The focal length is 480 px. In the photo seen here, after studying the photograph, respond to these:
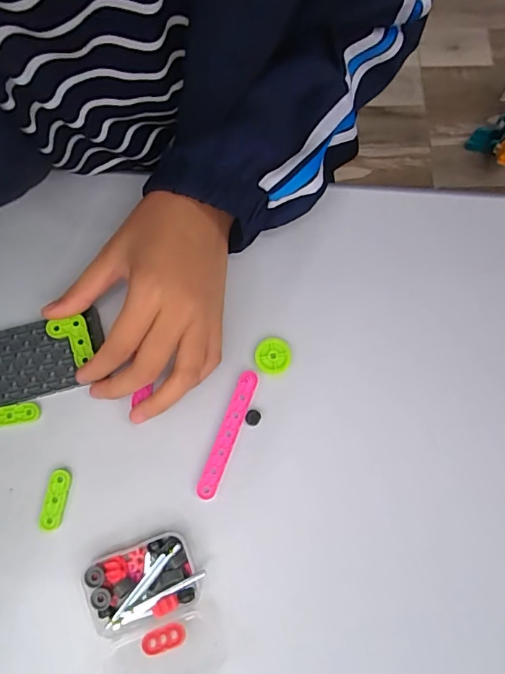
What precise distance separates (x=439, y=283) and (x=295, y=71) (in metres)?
0.324

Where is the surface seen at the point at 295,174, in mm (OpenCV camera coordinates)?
(26, -98, 299)

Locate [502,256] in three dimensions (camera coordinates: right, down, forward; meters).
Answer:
(0.251, -0.080, 0.493)

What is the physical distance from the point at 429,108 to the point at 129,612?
1239 mm

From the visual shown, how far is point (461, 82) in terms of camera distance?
46.97 inches

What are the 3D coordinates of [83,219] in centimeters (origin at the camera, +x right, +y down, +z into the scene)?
(-12.0, -8.2, 34.0)

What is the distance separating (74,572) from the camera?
0.283 meters

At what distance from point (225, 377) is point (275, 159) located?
0.142 metres

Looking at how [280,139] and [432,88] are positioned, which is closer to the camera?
[280,139]

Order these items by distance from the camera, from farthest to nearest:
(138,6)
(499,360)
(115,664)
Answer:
(499,360) > (115,664) > (138,6)

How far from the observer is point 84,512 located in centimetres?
29.4

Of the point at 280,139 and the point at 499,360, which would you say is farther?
the point at 499,360

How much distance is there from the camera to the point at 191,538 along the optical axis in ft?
0.953

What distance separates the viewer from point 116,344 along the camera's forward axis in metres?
0.280

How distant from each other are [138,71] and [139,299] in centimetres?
11.7

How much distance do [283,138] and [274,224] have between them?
5.2 centimetres

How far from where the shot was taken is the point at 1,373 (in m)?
0.312

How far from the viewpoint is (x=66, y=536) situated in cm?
28.9

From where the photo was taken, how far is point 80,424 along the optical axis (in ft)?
1.012

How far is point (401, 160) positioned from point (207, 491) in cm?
100.9

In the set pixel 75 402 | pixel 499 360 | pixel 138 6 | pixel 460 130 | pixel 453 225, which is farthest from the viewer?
pixel 460 130

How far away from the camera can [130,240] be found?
11.35 inches

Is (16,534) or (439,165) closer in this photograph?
(16,534)
